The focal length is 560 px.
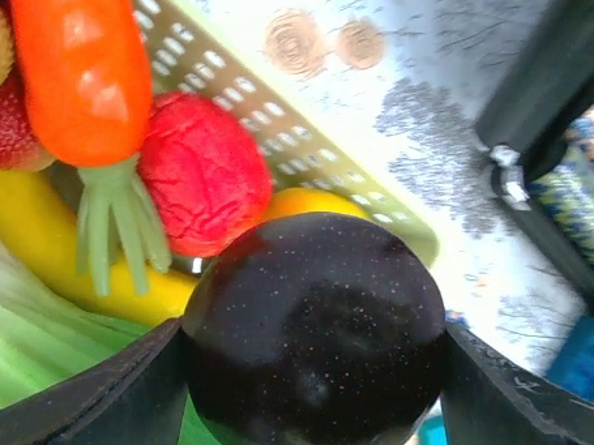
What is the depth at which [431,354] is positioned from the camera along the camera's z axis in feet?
0.410

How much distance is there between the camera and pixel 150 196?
0.222 m

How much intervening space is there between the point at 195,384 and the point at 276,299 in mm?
30

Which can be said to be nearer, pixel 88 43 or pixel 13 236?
pixel 88 43

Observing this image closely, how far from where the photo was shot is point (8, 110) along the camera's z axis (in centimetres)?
19.8

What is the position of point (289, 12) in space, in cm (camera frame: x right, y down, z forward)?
(-0.4, -11.2, 30.9)

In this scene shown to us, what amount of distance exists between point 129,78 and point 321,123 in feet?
0.241

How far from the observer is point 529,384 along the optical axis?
0.310 ft

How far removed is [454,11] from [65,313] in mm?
285

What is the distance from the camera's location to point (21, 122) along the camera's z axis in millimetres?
202

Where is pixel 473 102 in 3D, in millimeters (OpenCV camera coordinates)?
(112, -75, 355)

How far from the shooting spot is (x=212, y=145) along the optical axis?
224 mm

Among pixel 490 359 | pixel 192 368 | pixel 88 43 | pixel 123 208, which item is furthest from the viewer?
pixel 123 208

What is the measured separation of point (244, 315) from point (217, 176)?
4.45 inches

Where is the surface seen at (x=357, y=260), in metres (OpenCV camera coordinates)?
(0.013, 0.009, 0.124)

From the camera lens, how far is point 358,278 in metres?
0.122

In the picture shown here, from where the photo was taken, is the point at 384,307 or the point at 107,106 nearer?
the point at 384,307

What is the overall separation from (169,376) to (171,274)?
0.128 metres

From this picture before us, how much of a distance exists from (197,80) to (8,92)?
75mm

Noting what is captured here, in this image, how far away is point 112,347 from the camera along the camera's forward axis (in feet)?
0.640

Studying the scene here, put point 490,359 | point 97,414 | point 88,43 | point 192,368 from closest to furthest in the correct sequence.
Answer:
point 97,414
point 490,359
point 192,368
point 88,43

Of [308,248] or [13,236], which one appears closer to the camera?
[308,248]

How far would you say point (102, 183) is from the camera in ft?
0.661
